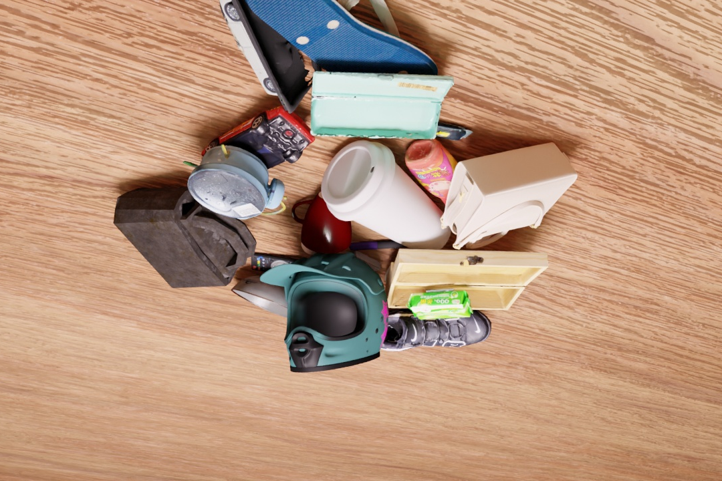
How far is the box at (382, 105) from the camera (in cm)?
85.0
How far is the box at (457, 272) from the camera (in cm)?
110.7
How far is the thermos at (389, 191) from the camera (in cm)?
98.9
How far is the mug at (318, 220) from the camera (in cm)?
104.0
